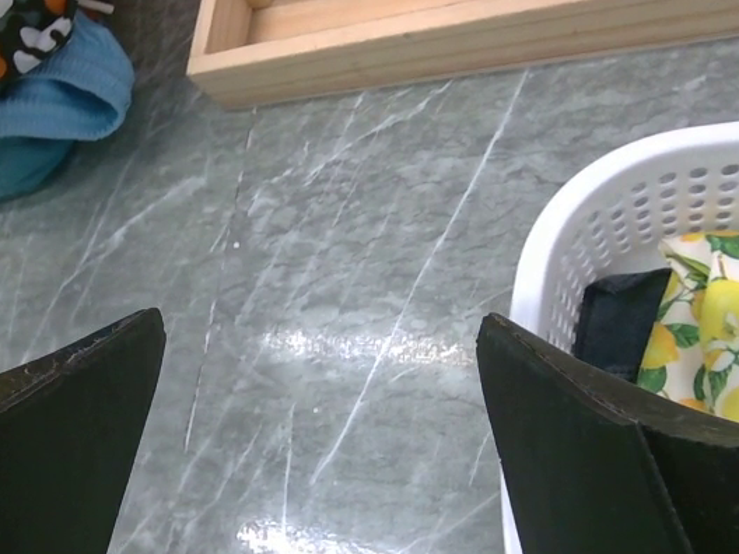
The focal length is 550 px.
Fingertips to the patterned garment located at [708, 354], what's the distance (cm)? Answer: around 18.5 centimeters
